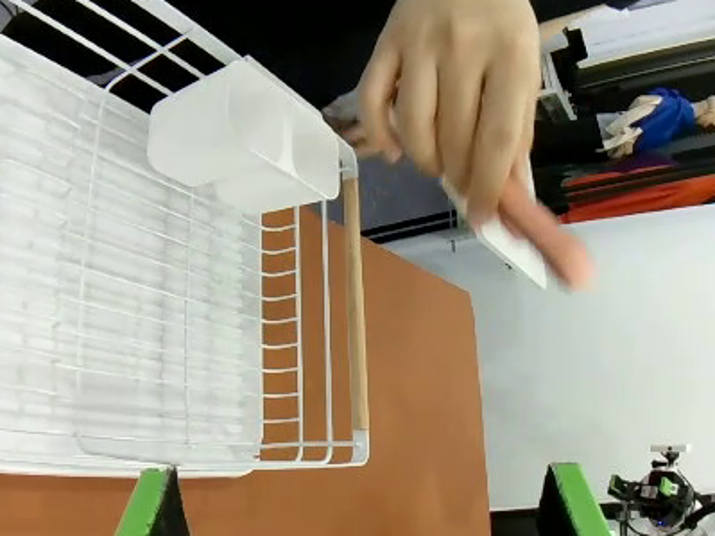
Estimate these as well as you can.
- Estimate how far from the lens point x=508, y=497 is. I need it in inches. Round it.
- 74 in
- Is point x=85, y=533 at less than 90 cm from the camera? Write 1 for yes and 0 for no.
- 1
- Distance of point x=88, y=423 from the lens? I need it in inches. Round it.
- 18 in
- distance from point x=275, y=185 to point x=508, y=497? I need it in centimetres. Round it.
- 163 cm
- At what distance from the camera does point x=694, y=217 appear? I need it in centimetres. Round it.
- 180 cm
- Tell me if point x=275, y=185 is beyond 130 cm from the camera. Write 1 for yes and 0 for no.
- 0
